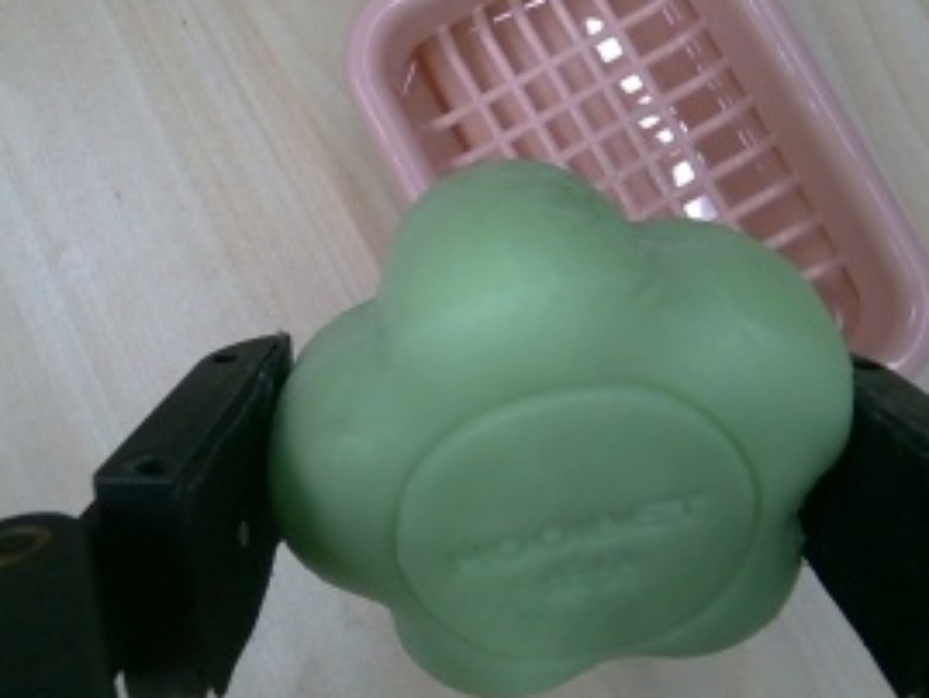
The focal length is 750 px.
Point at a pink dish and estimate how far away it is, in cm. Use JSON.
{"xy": [585, 46], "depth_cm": 16.4}
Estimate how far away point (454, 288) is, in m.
0.069
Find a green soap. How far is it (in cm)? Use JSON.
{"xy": [564, 419], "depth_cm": 6.9}
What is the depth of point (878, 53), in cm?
18.1
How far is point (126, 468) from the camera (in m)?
0.067
